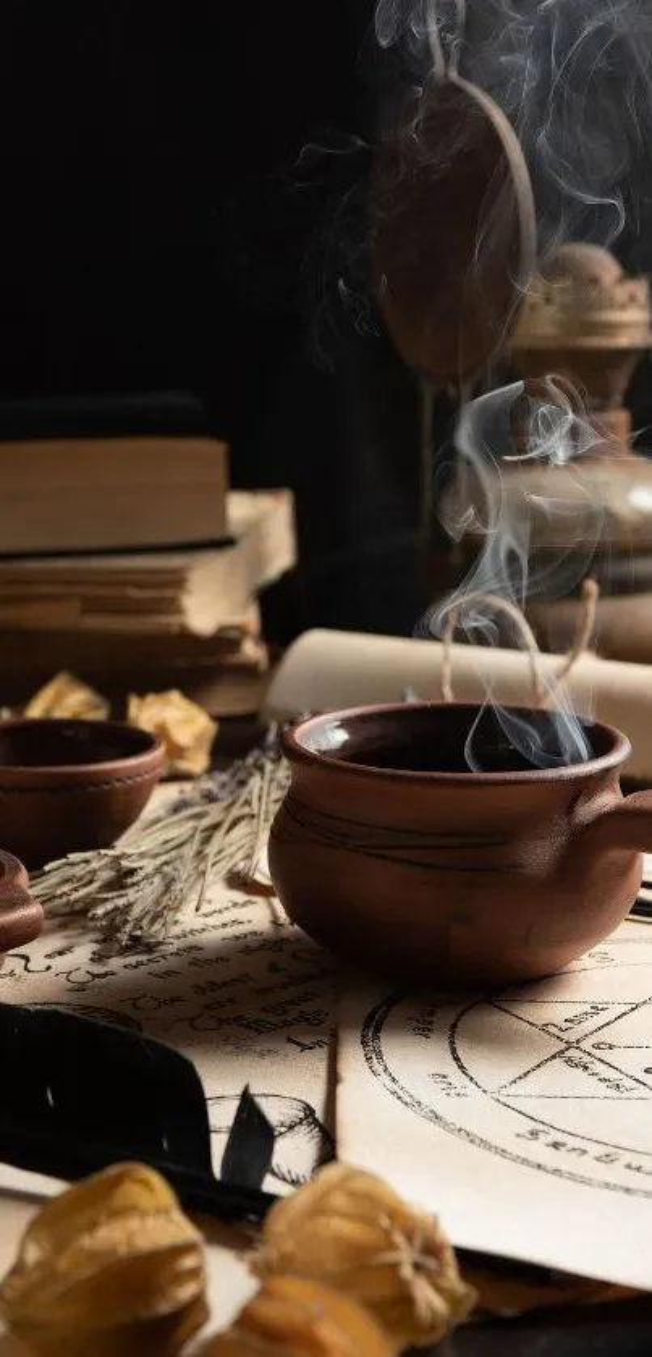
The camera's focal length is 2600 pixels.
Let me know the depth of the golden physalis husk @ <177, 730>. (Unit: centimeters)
108.1 cm
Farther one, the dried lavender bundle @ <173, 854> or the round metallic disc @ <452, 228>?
the round metallic disc
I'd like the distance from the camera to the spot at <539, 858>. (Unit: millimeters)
792 mm
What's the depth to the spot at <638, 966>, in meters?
0.832 m
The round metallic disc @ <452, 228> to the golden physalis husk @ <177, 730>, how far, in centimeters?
26.2 cm
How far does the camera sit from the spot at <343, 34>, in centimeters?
132.9 cm
